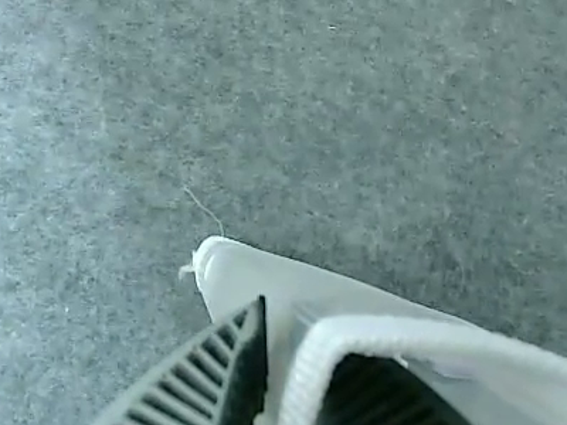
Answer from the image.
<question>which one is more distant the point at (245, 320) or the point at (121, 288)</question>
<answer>The point at (121, 288) is deeper.</answer>
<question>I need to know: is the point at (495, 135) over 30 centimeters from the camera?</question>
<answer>Yes.</answer>
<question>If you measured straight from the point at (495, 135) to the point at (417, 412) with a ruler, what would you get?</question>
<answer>Best guess: 31.9 centimeters.</answer>
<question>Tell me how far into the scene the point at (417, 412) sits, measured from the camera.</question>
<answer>9.9 centimeters, roughly.</answer>
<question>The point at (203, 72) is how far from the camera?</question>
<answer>I'd estimate 38.9 centimeters.</answer>
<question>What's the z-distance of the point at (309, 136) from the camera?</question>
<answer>The depth is 37.6 centimeters.</answer>
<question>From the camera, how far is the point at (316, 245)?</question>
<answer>I'd estimate 34.6 centimeters.</answer>
